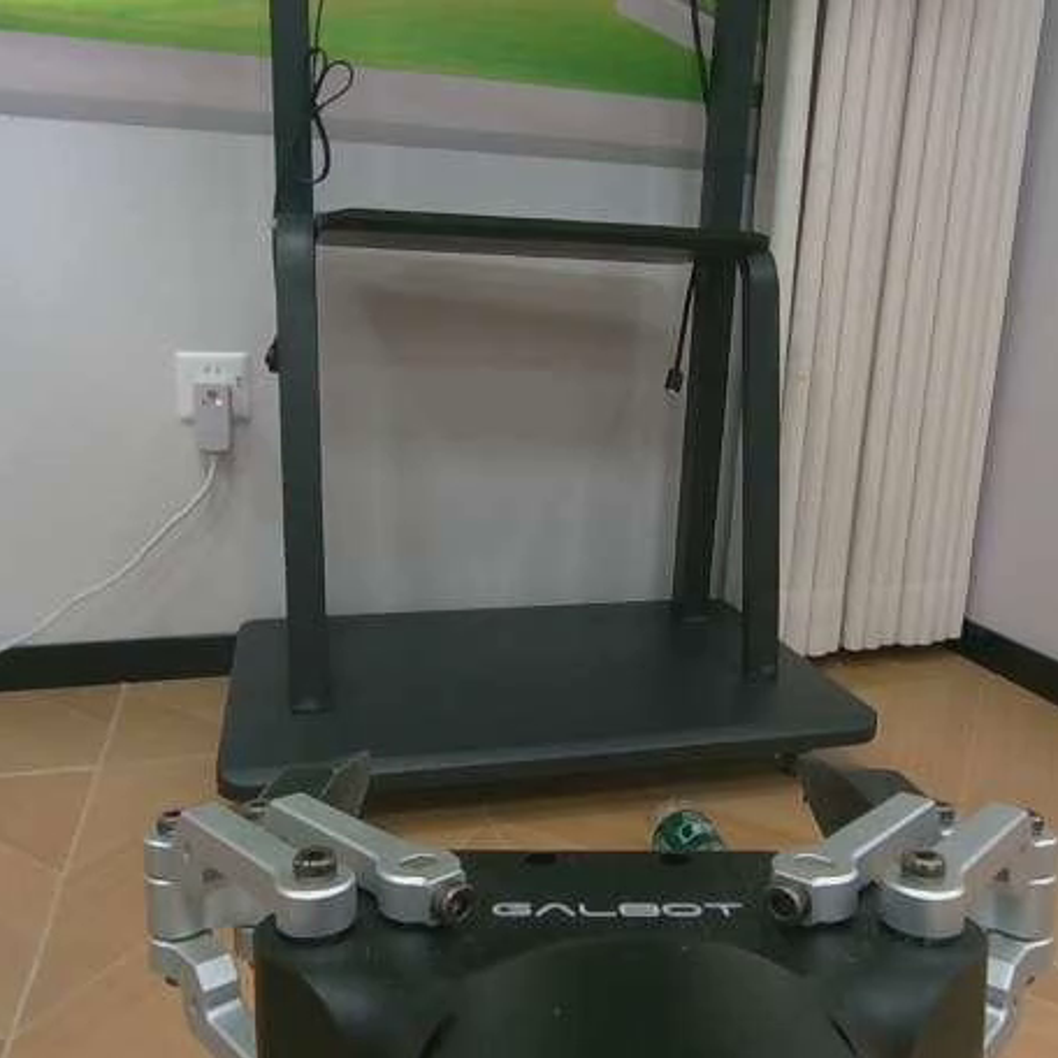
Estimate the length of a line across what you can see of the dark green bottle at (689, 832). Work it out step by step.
Real size ~ 5.8 cm
Edge pixels: (653, 832), (718, 832)
Size in the image = 718 - 653 = 65 px
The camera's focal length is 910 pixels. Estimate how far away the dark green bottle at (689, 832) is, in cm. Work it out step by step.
Distance = focal length * real size / size in the image = 910 * 5.8 / 65 = 81.2 cm
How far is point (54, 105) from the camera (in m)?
1.009
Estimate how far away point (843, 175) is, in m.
1.148
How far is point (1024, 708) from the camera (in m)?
1.234
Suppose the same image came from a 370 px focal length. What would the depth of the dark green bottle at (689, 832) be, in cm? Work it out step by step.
Distance = focal length * real size / size in the image = 370 * 5.8 / 65 = 33.0 cm
